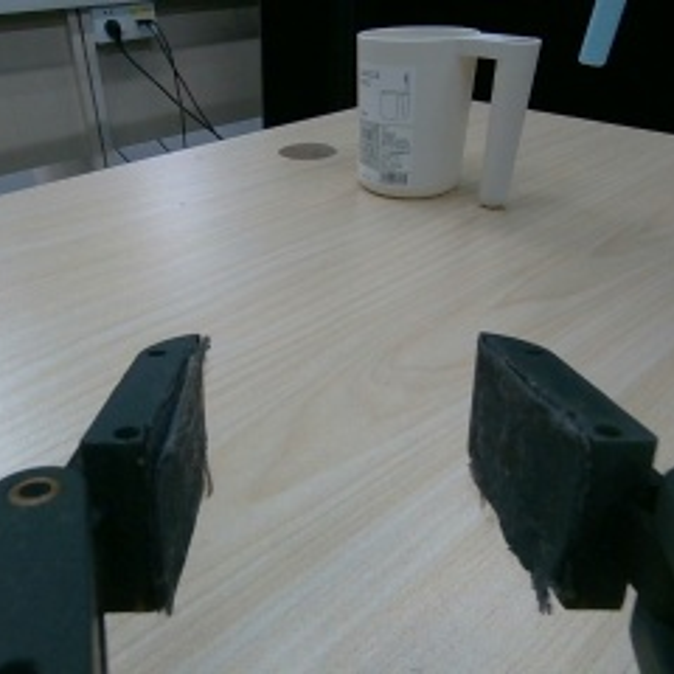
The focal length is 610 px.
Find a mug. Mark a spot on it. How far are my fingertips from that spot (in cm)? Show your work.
Where the fingertips would meet: pixel (344, 377), depth ≈ 11.4 cm
Mug: pixel (414, 105), depth ≈ 36.7 cm
Ahead = object depth − fingertip depth = 36.7 − 11.4 = 25.3 cm
Right of the fingertips ≈ 6.4 cm
Down from the fingertips ≈ -14.8 cm
Straight-line distance = √(ahead² + right² + down²) = √(25.3² + 6.4² + (-14.8)²) = 30.0 cm
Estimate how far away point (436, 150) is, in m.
0.386
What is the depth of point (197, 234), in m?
0.366
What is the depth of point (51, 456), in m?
0.211
